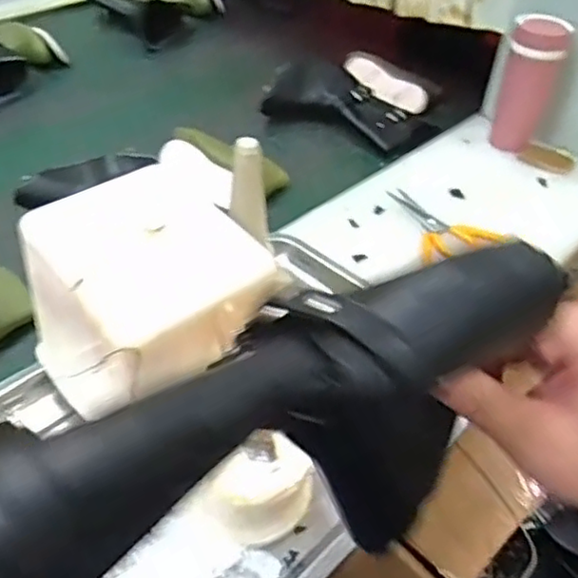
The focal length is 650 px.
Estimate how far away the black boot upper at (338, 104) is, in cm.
98.6
